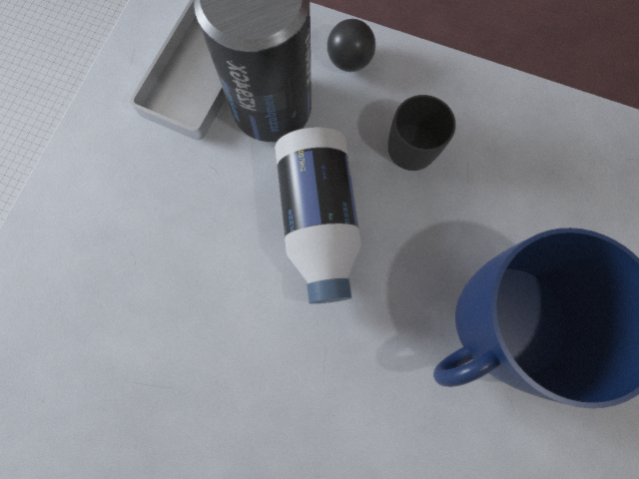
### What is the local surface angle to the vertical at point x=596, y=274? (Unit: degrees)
3

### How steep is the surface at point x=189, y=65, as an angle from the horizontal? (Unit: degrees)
0

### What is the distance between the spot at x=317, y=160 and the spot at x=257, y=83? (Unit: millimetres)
62

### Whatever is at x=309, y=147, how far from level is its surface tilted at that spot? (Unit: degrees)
5

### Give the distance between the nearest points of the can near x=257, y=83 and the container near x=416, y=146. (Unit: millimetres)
65

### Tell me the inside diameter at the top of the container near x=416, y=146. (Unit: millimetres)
42

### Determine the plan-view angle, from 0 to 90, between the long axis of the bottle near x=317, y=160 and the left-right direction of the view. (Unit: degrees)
83

